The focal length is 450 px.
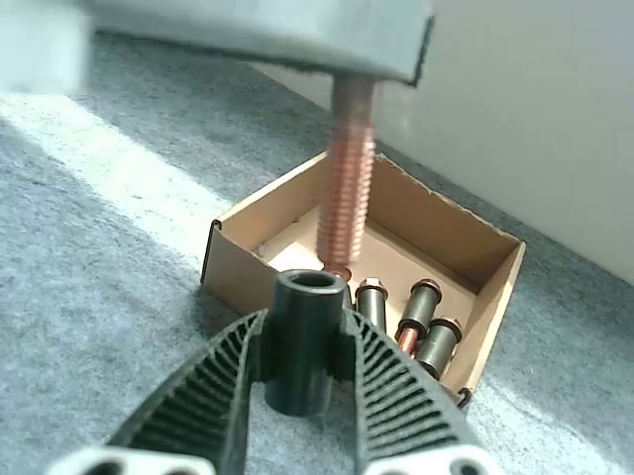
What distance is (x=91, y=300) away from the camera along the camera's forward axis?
0.233 metres

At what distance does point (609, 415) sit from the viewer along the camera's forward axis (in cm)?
28.6

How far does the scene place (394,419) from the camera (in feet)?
0.273

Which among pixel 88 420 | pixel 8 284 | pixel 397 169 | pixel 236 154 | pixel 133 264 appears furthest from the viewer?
pixel 236 154

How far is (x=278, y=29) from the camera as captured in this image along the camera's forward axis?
91mm

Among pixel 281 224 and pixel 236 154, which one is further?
pixel 236 154

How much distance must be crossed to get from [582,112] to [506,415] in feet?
0.862

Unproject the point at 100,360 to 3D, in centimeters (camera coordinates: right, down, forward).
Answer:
(-10.7, 5.8, 21.1)

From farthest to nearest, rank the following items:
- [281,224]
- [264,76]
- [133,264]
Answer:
[264,76] → [281,224] → [133,264]

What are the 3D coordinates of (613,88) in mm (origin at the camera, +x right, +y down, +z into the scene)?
(228, -120, 358)

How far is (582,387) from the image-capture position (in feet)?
0.977

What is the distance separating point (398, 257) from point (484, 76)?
0.194 meters

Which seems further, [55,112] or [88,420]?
[55,112]

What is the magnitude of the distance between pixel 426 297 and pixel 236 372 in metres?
0.210

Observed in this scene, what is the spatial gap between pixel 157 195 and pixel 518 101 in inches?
12.39

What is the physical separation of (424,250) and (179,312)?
0.193 m

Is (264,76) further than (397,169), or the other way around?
(264,76)

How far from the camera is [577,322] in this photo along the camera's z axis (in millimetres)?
351

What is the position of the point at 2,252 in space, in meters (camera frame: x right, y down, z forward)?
(-0.173, 0.008, 0.237)

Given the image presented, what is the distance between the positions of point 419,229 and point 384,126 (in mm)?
170

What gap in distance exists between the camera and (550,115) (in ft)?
1.282

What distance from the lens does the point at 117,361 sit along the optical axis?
21.3cm

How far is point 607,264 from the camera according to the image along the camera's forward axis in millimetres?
423
